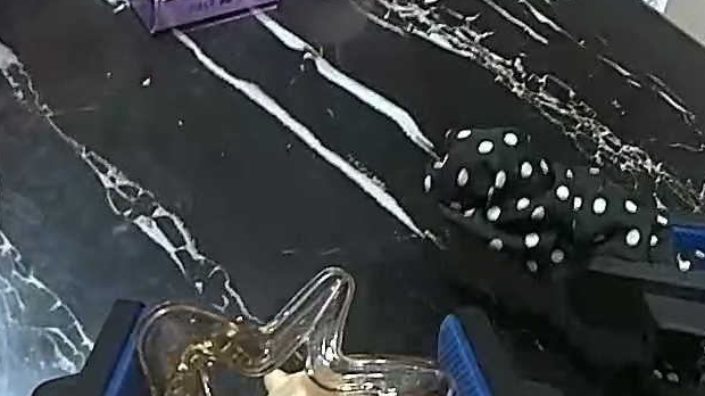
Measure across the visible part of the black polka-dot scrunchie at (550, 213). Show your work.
Actual size ≈ 2.6 cm
Opposite edges: (528, 267), (572, 168)
Size in the image = √((572 - 528)² + (267 - 168)²) = 108 px
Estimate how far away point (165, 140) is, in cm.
19.3
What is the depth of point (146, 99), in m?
0.201
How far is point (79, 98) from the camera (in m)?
0.196
